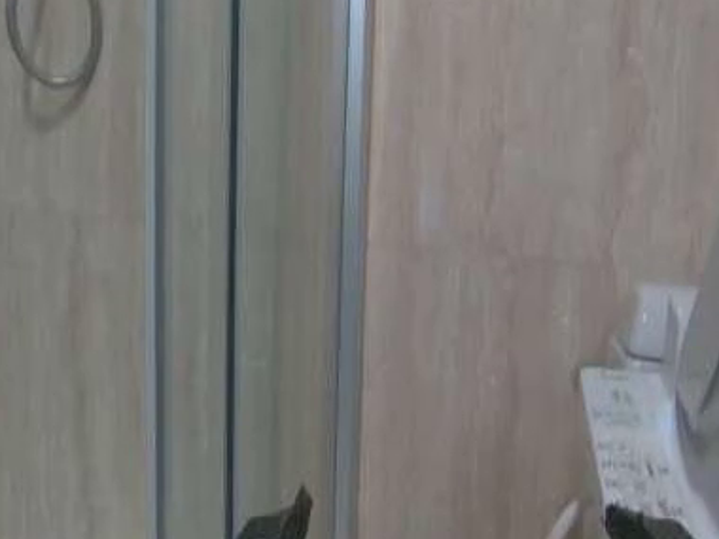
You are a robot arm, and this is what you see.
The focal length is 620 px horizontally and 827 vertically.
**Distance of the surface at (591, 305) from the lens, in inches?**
34 inches.

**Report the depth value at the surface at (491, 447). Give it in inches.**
35 inches.

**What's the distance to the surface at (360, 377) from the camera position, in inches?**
37 inches.

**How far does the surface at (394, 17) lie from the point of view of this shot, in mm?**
911 millimeters.

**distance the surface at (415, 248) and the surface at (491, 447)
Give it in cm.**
25 centimeters.

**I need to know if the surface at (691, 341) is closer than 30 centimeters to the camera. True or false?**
False.

